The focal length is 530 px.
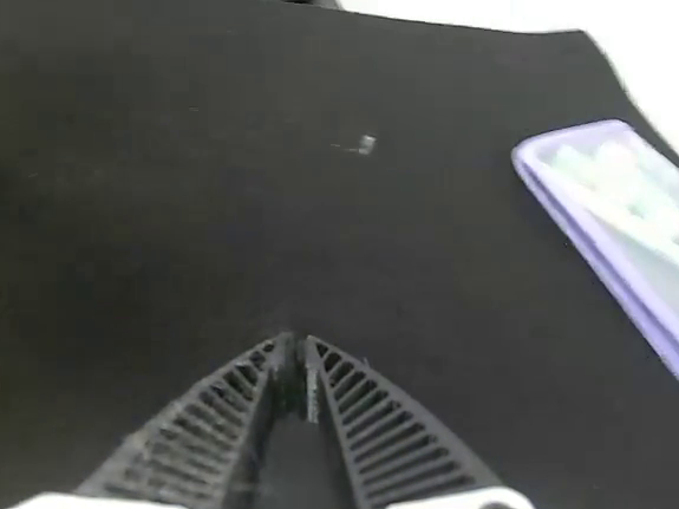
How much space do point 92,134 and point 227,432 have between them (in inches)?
9.71

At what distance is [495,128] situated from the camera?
0.38 m

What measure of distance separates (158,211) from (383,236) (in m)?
0.12

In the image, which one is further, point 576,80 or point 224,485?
point 576,80

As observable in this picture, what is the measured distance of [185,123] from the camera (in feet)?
1.02

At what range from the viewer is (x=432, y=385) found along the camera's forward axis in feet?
0.84

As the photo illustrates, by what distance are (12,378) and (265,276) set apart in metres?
0.12

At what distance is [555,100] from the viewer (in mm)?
419

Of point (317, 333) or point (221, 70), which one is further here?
point (221, 70)

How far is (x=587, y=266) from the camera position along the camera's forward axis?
0.33 meters

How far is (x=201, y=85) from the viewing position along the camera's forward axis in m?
0.33

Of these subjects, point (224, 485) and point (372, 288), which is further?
point (372, 288)

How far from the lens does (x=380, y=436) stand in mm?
95

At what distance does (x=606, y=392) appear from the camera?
0.28m

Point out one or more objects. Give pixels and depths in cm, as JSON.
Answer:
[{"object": "purple tray", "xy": [624, 237], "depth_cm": 35.8}]

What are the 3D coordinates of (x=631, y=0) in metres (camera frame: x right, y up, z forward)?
(0.294, 0.256, 0.545)

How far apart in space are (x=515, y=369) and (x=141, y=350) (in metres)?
0.18

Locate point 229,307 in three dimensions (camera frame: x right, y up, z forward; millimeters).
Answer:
(-52, -25, 254)
